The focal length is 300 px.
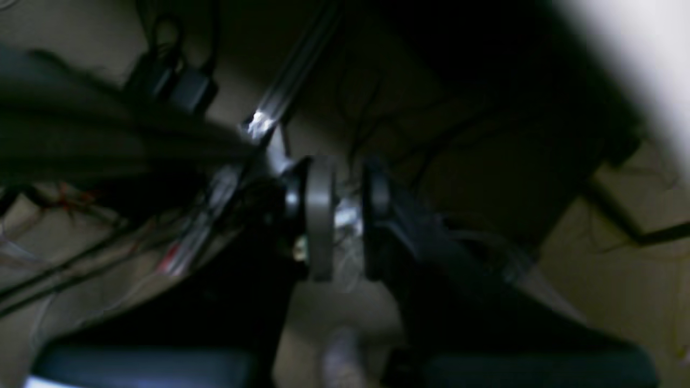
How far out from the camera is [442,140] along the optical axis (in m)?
0.61

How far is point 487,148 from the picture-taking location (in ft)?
2.03

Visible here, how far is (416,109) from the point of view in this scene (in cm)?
60.2

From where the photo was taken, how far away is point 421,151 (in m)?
0.61

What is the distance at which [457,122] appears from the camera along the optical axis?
0.61 metres
